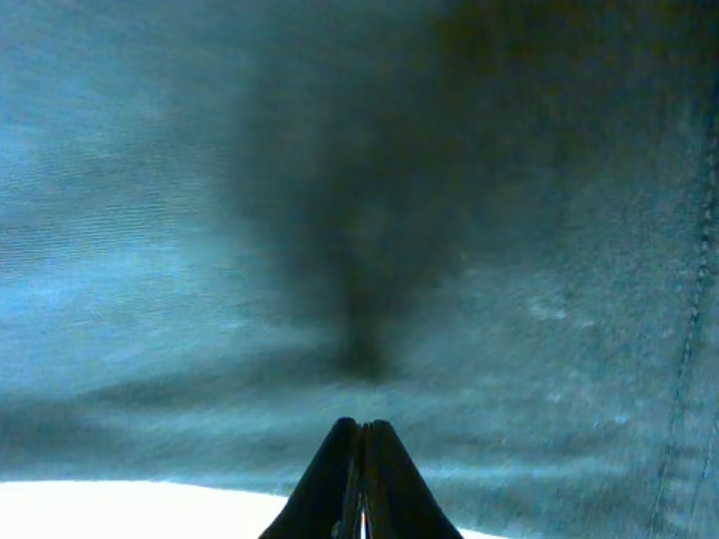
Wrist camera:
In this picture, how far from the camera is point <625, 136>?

That's 8.0 cm.

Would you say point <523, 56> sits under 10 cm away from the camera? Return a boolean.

true

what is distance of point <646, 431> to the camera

Roughly 11.6 cm.

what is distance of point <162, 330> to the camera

It's 11.9 cm away.

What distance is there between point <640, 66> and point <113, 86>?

They're about 8.7 cm apart.

